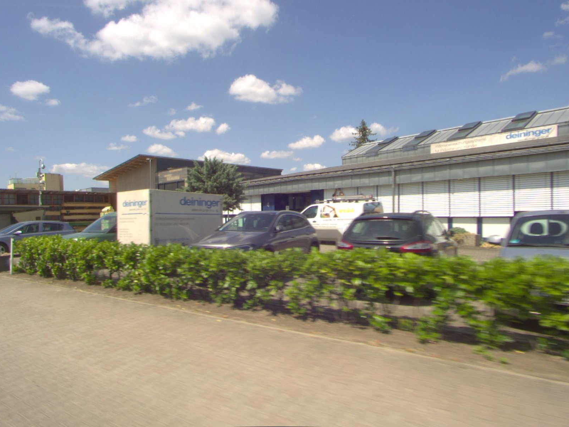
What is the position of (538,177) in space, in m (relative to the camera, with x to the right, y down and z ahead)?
(8.86, -1.19, 12.48)

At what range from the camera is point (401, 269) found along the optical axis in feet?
14.0

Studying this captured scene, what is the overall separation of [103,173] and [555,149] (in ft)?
175

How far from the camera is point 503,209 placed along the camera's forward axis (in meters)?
13.2

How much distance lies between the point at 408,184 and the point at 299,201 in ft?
31.7

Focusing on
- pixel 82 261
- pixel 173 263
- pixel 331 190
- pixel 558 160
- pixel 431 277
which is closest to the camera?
pixel 431 277

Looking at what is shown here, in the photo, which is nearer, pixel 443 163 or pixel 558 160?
pixel 558 160

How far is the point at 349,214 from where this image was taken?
14841 millimetres

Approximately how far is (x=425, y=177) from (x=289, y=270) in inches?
473

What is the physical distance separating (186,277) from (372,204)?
407 inches

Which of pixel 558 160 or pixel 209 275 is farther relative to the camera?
pixel 558 160

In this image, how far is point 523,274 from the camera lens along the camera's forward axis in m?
3.63

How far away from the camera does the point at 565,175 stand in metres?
11.9

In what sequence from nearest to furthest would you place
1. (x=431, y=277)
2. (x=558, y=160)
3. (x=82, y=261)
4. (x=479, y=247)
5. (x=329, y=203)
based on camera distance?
(x=431, y=277) < (x=82, y=261) < (x=558, y=160) < (x=479, y=247) < (x=329, y=203)

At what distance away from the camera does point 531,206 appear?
497 inches

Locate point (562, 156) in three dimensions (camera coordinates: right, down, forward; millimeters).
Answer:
(9081, -1802, 11688)

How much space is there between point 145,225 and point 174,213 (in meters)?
0.81

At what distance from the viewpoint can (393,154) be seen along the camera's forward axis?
25115 millimetres

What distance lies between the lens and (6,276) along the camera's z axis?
8982 millimetres

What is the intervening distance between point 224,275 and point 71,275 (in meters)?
4.63

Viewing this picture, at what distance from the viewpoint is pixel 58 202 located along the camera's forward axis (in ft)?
163

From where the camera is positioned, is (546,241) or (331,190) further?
(331,190)

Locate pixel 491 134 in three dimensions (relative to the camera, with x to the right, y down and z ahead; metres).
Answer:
(11.92, -4.36, 20.55)
